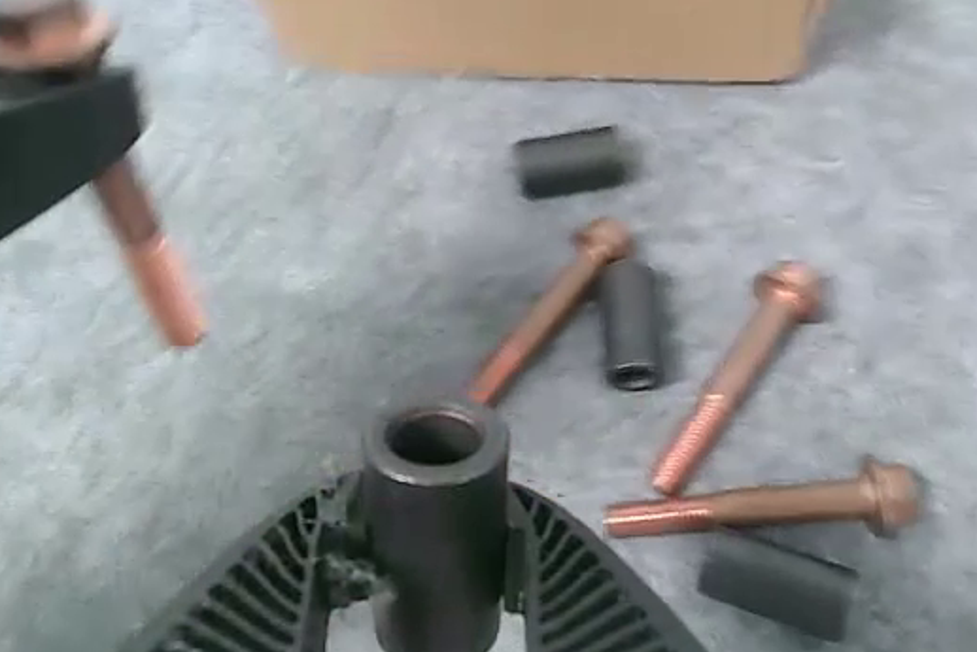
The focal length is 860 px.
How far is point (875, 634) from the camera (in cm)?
20.4
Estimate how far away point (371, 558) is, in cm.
11.8
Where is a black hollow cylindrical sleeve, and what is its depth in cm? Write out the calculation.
Location: (452, 526)
Edge pixels: (365, 536), (505, 536)
Size in the image = 505 - 365 = 140 px
True size: about 1.9 cm
Distance from the camera = focal length * true size / size in the image = 860 * 1.9 / 140 = 11.7 cm
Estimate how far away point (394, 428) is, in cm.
11.9
